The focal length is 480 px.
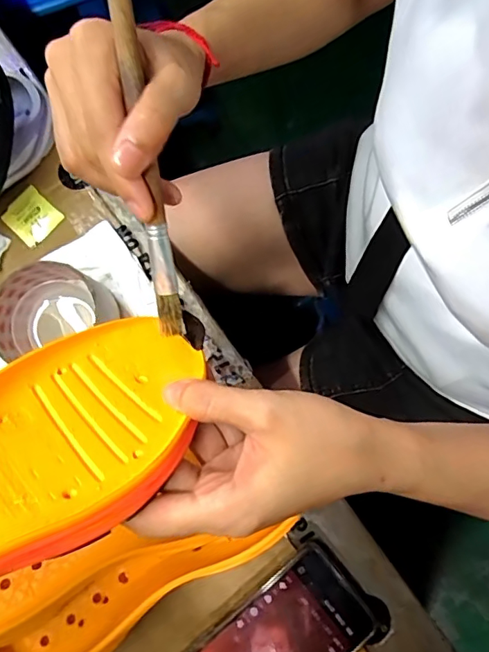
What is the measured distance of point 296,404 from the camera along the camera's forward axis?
0.22 meters

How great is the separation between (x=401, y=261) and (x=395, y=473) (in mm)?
202

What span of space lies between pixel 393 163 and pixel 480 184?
0.05 metres

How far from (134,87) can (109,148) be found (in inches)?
1.25

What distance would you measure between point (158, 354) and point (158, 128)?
0.12 metres

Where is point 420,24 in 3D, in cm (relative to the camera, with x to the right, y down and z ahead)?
(8.8, -15.1, 23.5)

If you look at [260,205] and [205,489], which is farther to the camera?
[260,205]

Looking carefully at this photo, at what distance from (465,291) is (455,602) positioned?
1.08 meters

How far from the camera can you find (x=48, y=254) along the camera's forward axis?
40.4 cm

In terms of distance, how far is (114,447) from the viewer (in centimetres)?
22.4

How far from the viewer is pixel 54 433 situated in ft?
0.73

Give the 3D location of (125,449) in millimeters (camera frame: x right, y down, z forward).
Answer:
(-56, 57, 223)

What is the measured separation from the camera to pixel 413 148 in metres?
0.26

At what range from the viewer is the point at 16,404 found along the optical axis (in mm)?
224

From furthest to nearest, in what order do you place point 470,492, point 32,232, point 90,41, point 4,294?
1. point 32,232
2. point 4,294
3. point 470,492
4. point 90,41

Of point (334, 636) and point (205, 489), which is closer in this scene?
point (205, 489)

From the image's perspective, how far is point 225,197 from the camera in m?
0.47

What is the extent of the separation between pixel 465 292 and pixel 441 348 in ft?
0.48

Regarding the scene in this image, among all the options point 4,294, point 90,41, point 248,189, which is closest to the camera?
point 90,41

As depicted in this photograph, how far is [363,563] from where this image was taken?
375 mm

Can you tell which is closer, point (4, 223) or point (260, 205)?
point (4, 223)

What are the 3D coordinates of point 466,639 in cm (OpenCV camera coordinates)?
(47.9, 67.5, 107.1)

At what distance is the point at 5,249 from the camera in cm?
40.6
